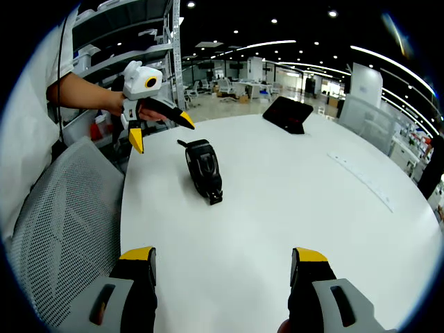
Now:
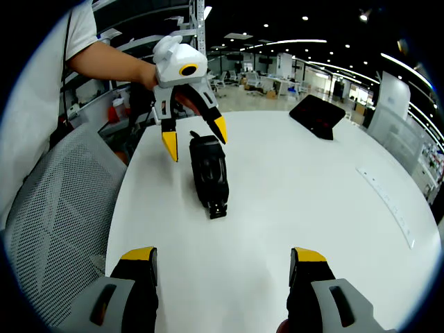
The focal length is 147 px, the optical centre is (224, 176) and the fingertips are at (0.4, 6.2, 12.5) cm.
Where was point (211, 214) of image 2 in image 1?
[210, 201]
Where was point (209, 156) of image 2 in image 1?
[205, 154]
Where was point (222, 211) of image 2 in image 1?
[219, 197]
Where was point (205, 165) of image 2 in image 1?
[203, 160]
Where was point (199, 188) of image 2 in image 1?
[198, 181]
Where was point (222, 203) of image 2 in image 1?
[217, 191]
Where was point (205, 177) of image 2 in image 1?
[203, 171]
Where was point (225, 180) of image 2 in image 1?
[218, 173]
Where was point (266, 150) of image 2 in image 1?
[245, 149]
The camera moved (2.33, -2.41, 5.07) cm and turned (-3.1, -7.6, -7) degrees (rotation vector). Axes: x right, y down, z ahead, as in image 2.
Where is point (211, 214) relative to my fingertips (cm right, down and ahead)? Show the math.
In image 1: (210, 201)
Lens distortion: small
With the camera's turn undone = (210, 201) rotated by (3.1, 7.6, 7) degrees = (227, 192)
Parallax in y = 192 - 214 = -22 px
Pixels from centre = 192 - 176 = 16 px
Depth = (focal length * move down - pixels from centre * move ahead) / parallax = (147 * (-2.41) - 16 * 5.07) / (-22) = (-354.27 - 81.12) / (-22) = -435.39 / (-22) = 19.8 cm
Right of the camera ≈ -1.7 cm
Down from the camera ≈ 5.3 cm
Offset = (right, down, depth) - fingertips = (-1.7, 5.3, 19.8) - (0.4, 6.2, 12.5) = (-2.1, -0.9, 7.3) cm
Would closing now pinch that exact spot? no
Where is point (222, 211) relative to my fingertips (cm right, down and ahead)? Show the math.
In image 1: (219, 197)
Lens distortion: small
With the camera's turn undone = (219, 197) rotated by (3.1, 7.6, 7) degrees = (236, 189)
Parallax in y = 189 - 211 = -22 px
Pixels from centre = 189 - 176 = 13 px
Depth = (focal length * move down - pixels from centre * move ahead) / parallax = (147 * (-2.41) - 13 * 5.07) / (-22) = (-354.27 - 65.91) / (-22) = -420.18 / (-22) = 19.1 cm
Right of the camera = (x - centre x) * depth / focal length = (222 - 224) * 19.1 / 147 = -0.3 cm
Down from the camera = (y - centre y) * depth / focal length = (211 - 176) * 19.1 / 147 = 4.5 cm
Offset = (right, down, depth) - fingertips = (-0.3, 4.5, 19.1) - (0.4, 6.2, 12.5) = (-0.7, -1.7, 6.6) cm
Would closing now pinch that exact spot? no
